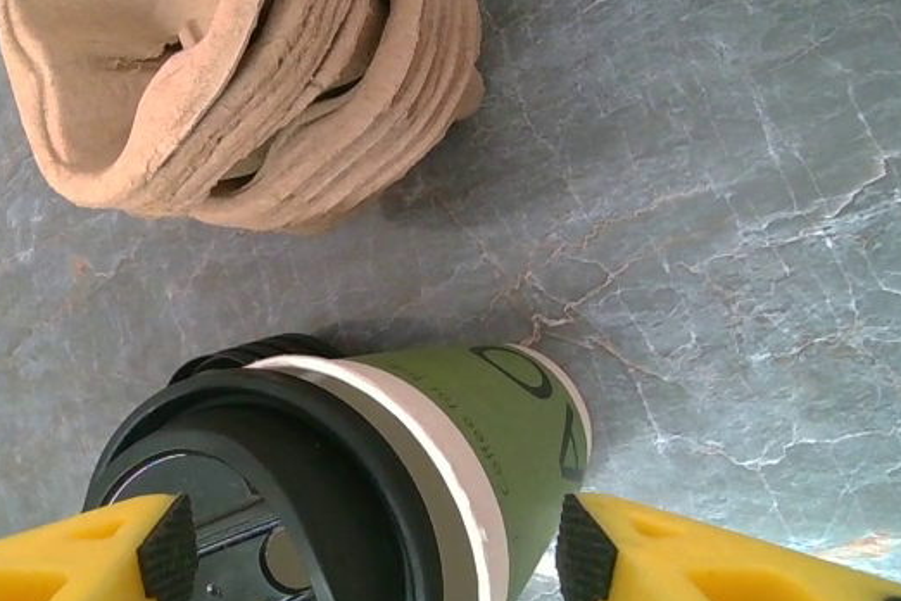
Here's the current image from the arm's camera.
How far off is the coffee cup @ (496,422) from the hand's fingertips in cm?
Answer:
approximately 7.6cm
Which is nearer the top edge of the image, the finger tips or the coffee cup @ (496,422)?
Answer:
the coffee cup @ (496,422)
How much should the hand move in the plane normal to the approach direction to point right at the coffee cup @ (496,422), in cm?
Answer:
right by 2.9cm, down by 3.2cm
